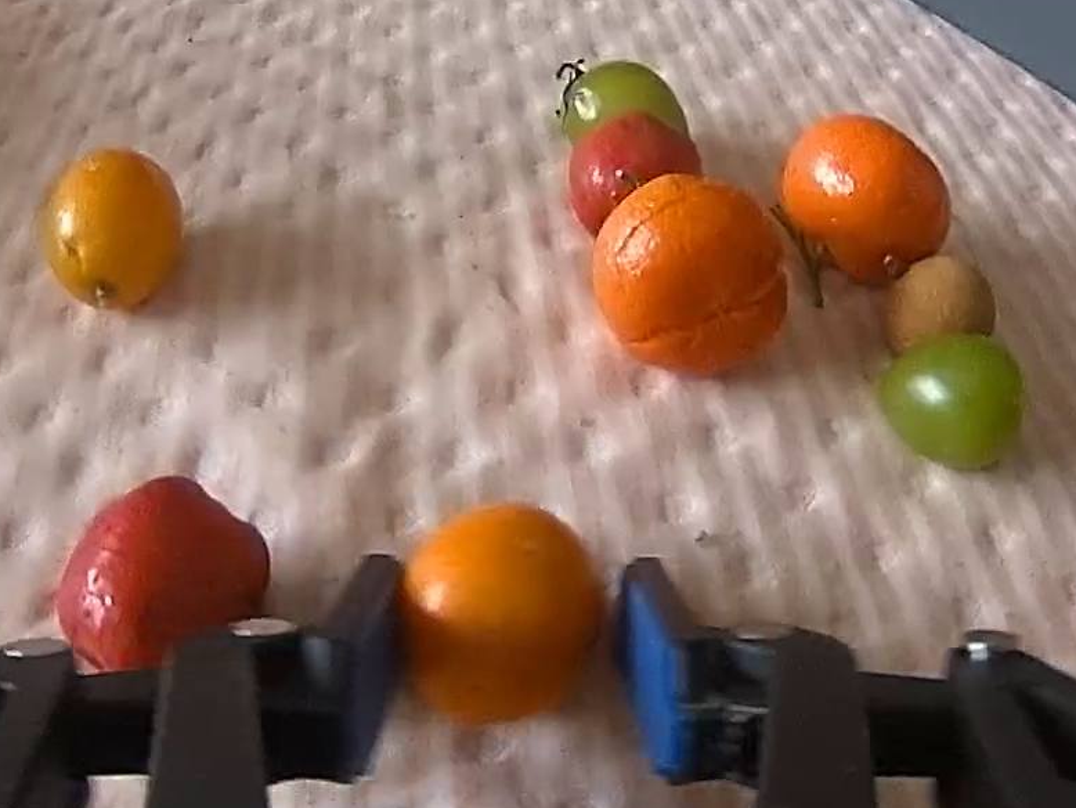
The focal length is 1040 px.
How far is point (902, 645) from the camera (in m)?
0.17
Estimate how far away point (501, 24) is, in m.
0.31
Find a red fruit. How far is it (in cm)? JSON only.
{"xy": [166, 563], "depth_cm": 14.5}
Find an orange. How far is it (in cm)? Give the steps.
Location: (689, 264)
Edge pixels: (690, 175), (690, 374)
Size in pixels = 374 − 175 = 199 px
Actual size ≈ 3.9 cm
Distance = focal length × actual size ÷ size in pixels = 1040 × 3.9 ÷ 199 = 20.4 cm
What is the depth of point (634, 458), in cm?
19.5
